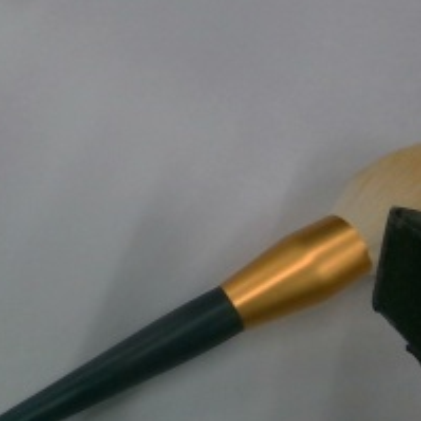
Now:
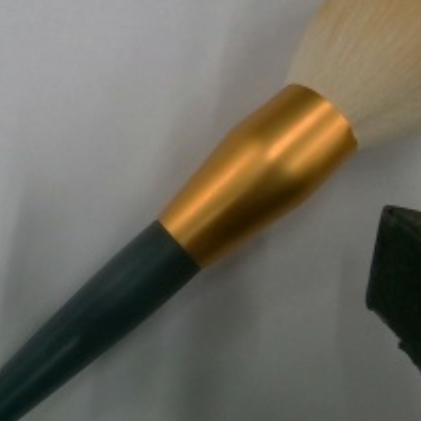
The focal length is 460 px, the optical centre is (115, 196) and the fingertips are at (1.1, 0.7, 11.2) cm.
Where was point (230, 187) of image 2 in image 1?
[276, 272]
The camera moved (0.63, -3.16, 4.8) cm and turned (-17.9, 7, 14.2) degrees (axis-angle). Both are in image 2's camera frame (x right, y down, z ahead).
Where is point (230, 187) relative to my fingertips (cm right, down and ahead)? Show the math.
Same point in image 1: (276, 272)
Lens distortion: small
With the camera's turn undone = (276, 272) rotated by (17.9, -7, -14.2) degrees = (212, 94)
Shift in y = 94 - 187 = -93 px
Pixels from centre = 94 - 196 = -102 px
Depth = (focal length * move down - pixels from centre * move ahead) / shift = (460 * (-3.16) - (-102) * 4.8) / (-93) = (-1453.6 - (-489.6)) / (-93) = -964 / (-93) = 10.4 cm
Right of the camera = (x - centre x) * depth / focal length = (230 - 115) * 10.4 / 460 = 2.6 cm
Down from the camera = (y - centre y) * depth / focal length = (187 - 196) * 10.4 / 460 = -0.2 cm
From the fingertips = (right, down, depth) - fingertips = (2.6, -0.2, 10.4) - (1.1, 0.7, 11.2) = (1.5, -0.9, -0.8) cm
Is that point where the fingertips would close? maybe
